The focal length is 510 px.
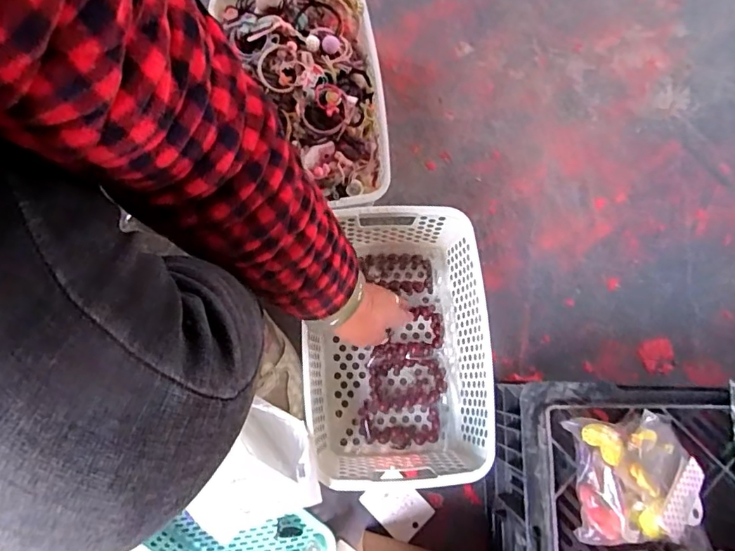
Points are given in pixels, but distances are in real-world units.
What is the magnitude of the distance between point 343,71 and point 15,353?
512 millimetres

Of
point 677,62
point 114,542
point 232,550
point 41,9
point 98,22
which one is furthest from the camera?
point 677,62

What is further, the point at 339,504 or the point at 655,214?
the point at 655,214

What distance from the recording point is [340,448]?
1.996 feet

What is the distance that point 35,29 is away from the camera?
0.464ft

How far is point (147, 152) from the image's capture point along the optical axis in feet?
0.762

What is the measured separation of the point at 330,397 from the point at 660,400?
13.86 inches

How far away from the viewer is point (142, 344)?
0.199 m

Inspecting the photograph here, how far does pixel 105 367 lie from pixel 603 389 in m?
0.419

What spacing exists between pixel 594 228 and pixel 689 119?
21.4cm

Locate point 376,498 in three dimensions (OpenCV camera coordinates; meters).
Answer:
(0.011, 0.265, 0.604)

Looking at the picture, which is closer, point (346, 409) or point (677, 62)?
point (346, 409)

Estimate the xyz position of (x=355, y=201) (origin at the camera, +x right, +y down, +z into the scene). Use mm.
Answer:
(-13, -84, 575)

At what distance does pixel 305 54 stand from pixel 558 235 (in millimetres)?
389

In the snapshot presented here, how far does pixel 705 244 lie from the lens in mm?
674

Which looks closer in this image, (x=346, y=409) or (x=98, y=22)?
(x=98, y=22)

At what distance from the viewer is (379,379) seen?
2.029 feet

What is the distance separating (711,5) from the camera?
75.7 cm

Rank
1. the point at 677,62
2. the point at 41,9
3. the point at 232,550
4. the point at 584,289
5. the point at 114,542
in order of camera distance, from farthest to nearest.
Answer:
1. the point at 677,62
2. the point at 584,289
3. the point at 232,550
4. the point at 114,542
5. the point at 41,9

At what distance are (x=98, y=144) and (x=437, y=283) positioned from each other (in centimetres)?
48.9

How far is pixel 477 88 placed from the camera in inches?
28.04

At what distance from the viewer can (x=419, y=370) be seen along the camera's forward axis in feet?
2.073

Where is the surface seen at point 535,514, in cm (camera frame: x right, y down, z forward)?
(14.4, 20.6, 43.7)
